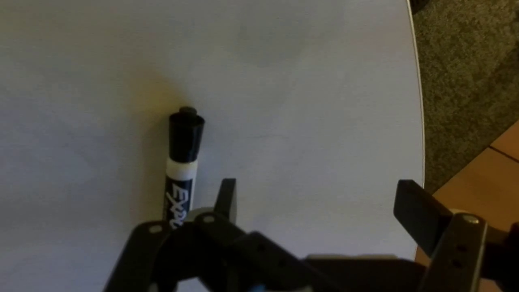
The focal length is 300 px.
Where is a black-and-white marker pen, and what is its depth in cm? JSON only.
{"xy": [186, 122], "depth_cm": 15.9}
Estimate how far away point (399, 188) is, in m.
0.16
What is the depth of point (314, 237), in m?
0.24
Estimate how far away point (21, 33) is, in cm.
13.1
